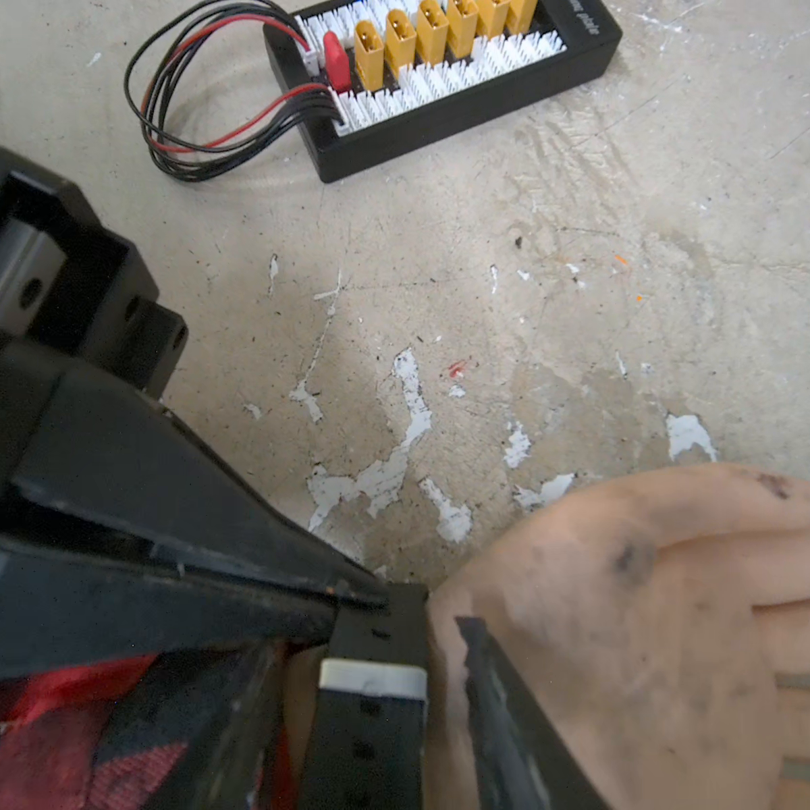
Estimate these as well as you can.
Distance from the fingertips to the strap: 1 centimeter.
